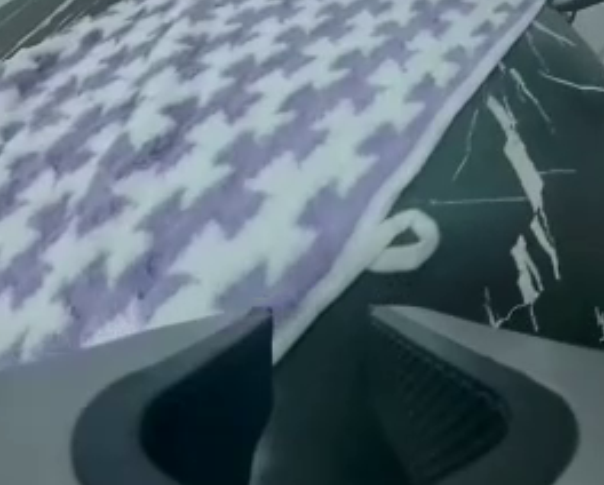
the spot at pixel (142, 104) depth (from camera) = 20 cm
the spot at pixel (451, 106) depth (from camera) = 17 cm
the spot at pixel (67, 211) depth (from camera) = 17 cm
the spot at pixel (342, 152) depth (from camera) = 16 cm
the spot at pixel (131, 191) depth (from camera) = 17 cm
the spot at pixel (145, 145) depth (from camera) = 18 cm
